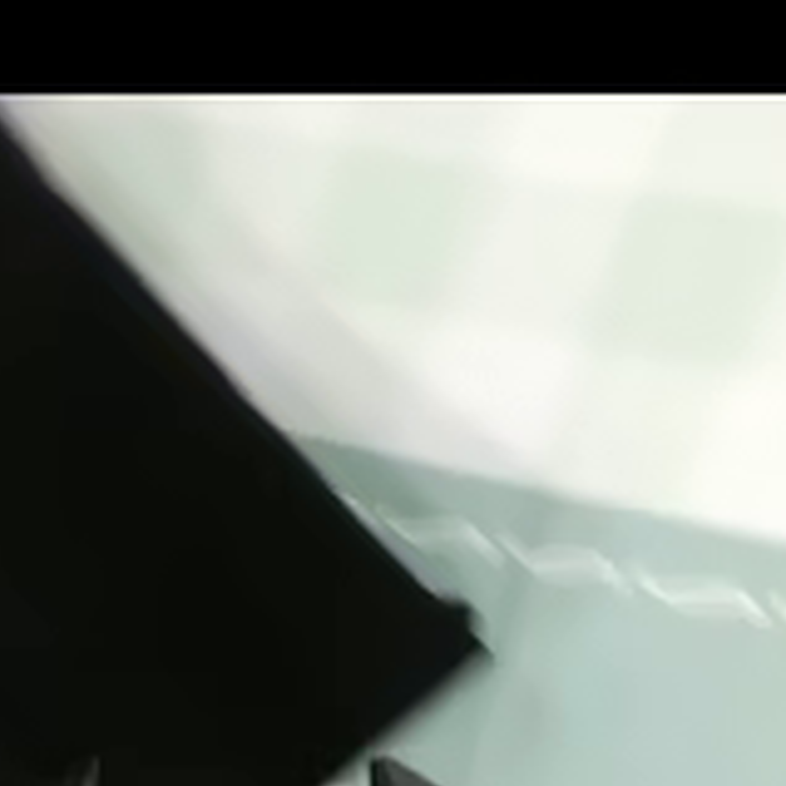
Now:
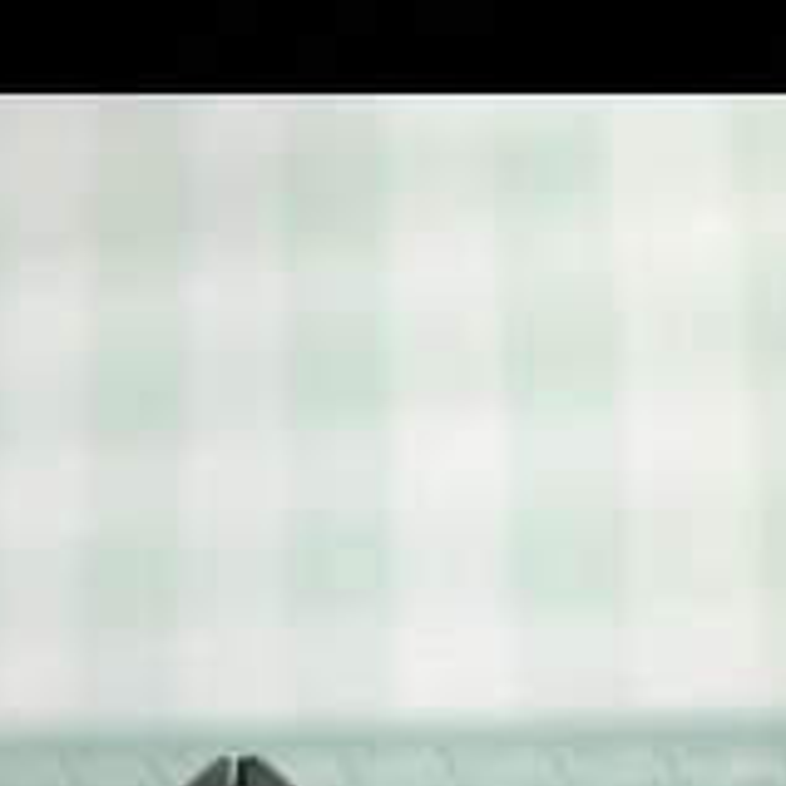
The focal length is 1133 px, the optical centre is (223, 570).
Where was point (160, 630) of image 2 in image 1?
[694, 429]
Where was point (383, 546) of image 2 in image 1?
out of view
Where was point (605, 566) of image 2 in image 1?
out of view
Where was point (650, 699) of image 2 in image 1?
out of view
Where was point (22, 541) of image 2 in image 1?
[511, 238]
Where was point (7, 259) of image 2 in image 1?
out of view
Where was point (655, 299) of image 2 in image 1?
out of view
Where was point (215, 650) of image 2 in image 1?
[774, 482]
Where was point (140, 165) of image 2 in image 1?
out of view
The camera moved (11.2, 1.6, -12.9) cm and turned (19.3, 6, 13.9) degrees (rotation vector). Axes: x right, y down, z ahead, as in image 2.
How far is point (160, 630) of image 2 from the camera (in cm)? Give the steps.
Same point in image 1: (694, 429)
Lens distortion: small
Without the rotation = (694, 429) rotated by (-19.3, -6, -13.9) degrees = (560, 717)
Parallax in x = 560 - 160 = 400 px
Pixels from centre = 560 - 223 = 337 px
Depth = (focal length × move right - pixels from centre × move ahead) / parallax = (1133 × 11.2 - 337 × (-12.9)) / 400 = (12689.6 - (-4347.3)) / 400 = 17036.9 / 400 = 42.6 cm
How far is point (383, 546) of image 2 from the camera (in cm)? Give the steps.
Same point in image 1: out of view, so can't triangulate
Estimated depth ≈ 40.8 cm
